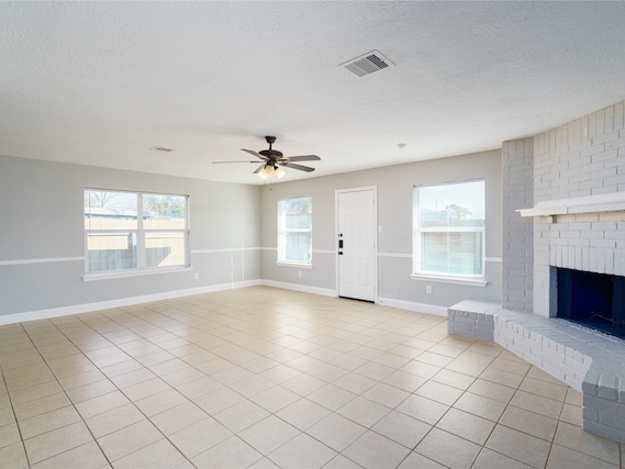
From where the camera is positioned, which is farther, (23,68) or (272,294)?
(272,294)

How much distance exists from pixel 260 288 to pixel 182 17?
21.1ft

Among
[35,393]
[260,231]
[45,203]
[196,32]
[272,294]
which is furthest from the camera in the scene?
[260,231]

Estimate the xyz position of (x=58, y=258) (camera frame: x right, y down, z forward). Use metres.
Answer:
(-4.03, 0.39, 5.39)

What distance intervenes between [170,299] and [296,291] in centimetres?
253

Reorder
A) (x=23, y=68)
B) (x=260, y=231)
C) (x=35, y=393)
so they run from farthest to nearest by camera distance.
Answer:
(x=260, y=231) > (x=35, y=393) > (x=23, y=68)

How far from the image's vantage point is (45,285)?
527 centimetres

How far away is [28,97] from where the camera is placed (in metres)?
2.84

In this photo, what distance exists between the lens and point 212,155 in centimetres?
486

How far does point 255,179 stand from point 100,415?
534cm

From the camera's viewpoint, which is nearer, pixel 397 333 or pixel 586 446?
pixel 586 446

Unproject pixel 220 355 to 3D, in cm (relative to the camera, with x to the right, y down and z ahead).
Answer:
(-101, 133, 363)

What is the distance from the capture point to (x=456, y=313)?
4.04 metres

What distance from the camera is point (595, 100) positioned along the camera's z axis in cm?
275

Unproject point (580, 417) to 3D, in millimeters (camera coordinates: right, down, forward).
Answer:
(1938, 1326, 2252)

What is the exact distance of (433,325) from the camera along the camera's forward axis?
4485 mm

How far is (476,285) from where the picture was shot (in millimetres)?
4600

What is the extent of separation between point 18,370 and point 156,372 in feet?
4.58

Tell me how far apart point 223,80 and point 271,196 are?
5.38m

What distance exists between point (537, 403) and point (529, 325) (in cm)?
111

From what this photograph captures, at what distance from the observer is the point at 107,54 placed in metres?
2.16

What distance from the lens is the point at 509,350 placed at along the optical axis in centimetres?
350

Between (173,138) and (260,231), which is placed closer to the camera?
(173,138)
